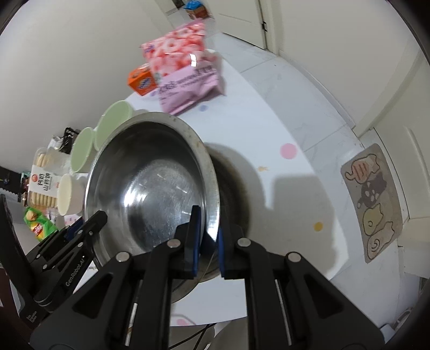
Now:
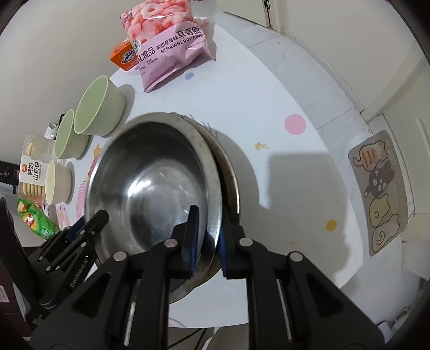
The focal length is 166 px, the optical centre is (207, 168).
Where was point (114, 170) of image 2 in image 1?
moved
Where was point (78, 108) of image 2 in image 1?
[98, 127]
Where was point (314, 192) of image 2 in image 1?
[303, 201]
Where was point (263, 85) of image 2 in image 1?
[264, 119]
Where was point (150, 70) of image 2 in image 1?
[170, 101]
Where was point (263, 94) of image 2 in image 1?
[264, 127]
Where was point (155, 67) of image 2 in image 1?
[175, 99]
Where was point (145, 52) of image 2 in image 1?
[166, 85]
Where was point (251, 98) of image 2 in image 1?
[254, 130]
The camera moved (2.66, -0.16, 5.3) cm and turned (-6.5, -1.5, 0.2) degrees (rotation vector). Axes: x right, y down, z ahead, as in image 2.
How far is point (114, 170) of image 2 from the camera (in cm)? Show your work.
Match in image 1: it moved, so can't triangulate
Depth ≈ 18.2 cm
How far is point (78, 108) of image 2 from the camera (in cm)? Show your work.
Match in image 1: (98, 127)
Lens distortion: too large to triangulate
Depth ≈ 24.7 cm
